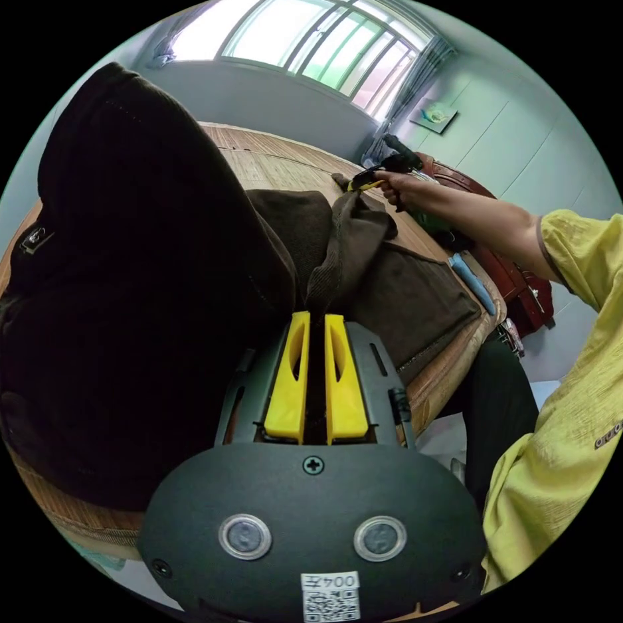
Of pixel [420, 398] and pixel [346, 157], nearest the camera position is pixel [420, 398].
The picture puts pixel [347, 473] at a depth of 4.1 cm.
Depth-wise, pixel [453, 234] exceeds pixel [247, 167] by 63.3 cm.
Checking pixel [218, 469] against pixel [440, 174], the one with less depth is pixel [218, 469].
In the real scene, pixel [453, 234] and pixel [440, 174] are separated by 132.9 cm, point to point.
